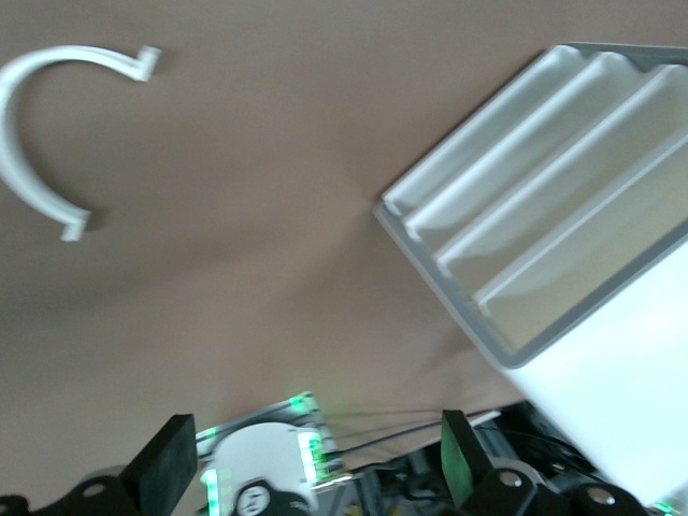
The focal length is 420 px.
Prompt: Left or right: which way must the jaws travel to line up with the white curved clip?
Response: Left

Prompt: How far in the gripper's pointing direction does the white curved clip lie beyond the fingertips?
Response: 0.214 m

